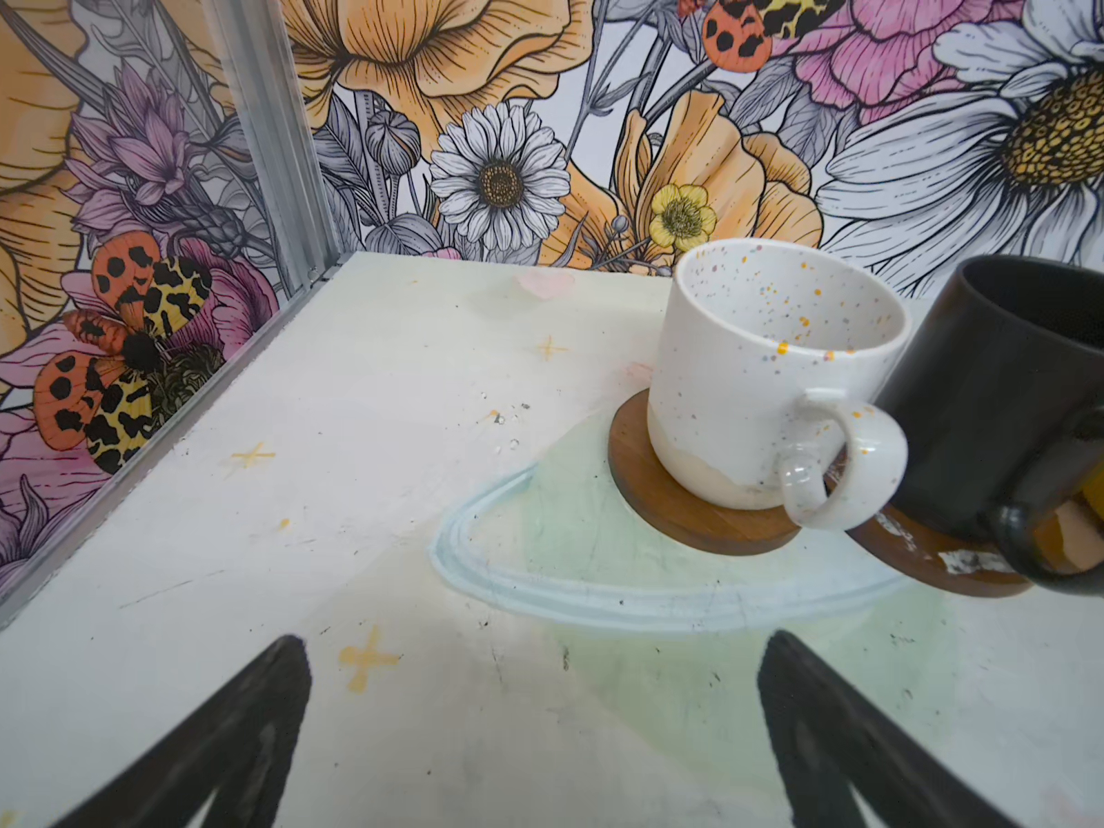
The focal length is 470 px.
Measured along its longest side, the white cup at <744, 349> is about 114 millimetres.
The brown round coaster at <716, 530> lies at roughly 217 millimetres from the camera.
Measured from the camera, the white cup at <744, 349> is 164 millimetres away.
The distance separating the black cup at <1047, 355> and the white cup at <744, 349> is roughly 110 millimetres.
